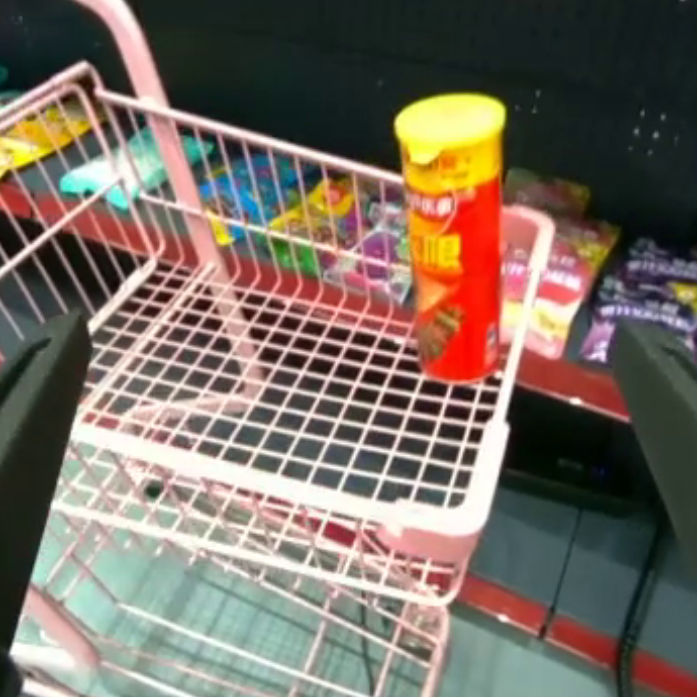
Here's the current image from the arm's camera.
From end to end, how long is the red chip can located at (451, 124)? Use a full sentence.
From one end to the other, the red chip can located at (451, 124) is roughly 0.214m.

Teleop here, how wide is the red chip can located at (451, 124) so I can set the jaws? Use a full sentence.
A grasp on the red chip can located at (451, 124) requires a jaw opening of about 0.063m.

Find the depth of the cart located at (168, 560). Use a full sentence.
From where the picture was taken, the cart located at (168, 560) is about 1.100m away.

